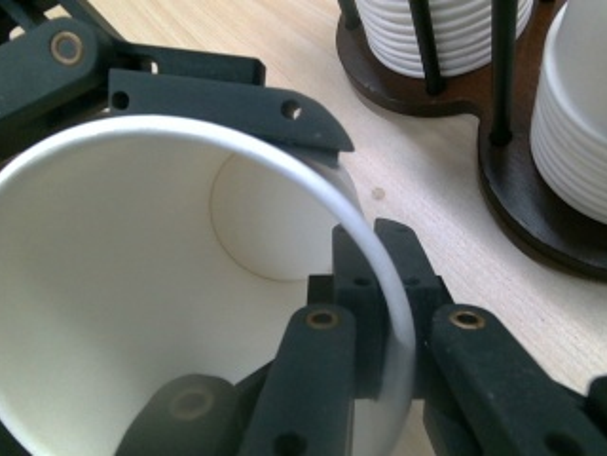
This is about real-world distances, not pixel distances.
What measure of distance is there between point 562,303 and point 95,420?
14.2 centimetres

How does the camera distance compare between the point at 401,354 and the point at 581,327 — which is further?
the point at 581,327

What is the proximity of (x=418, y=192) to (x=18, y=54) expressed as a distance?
0.141m

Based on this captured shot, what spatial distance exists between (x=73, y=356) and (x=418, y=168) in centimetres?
14.3

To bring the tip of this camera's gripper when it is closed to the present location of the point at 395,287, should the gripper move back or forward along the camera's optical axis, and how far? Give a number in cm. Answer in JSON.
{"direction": "back", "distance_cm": 4.5}

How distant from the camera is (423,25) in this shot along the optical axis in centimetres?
14.6

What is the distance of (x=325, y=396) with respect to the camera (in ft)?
0.162

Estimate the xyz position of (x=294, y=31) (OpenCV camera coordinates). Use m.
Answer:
(-0.004, -0.113, 0.237)

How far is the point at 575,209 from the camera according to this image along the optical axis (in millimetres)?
135

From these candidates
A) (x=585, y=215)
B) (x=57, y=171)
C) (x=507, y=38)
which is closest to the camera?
(x=57, y=171)

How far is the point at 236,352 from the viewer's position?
0.412ft

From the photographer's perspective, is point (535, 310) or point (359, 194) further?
point (359, 194)

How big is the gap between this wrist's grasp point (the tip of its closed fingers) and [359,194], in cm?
7.5

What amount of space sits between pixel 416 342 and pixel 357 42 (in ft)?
0.564

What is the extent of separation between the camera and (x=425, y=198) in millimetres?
170

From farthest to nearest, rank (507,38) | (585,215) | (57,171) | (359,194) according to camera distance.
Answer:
1. (359,194)
2. (585,215)
3. (507,38)
4. (57,171)

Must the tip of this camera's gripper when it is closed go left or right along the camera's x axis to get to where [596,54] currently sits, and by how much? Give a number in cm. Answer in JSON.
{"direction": "right", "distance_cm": 5.2}

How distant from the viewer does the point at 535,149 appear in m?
0.141

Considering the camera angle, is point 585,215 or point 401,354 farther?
point 585,215

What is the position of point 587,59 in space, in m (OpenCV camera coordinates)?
(0.070, -0.041, 0.096)

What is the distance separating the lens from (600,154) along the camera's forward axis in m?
0.105

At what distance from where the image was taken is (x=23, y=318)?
75 mm

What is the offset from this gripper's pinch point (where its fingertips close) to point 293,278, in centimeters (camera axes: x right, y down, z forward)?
(-2.1, 1.1, 4.4)

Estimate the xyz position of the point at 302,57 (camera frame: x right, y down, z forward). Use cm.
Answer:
(0.0, -9.3, 22.7)

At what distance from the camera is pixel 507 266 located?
148mm

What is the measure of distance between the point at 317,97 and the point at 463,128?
77mm
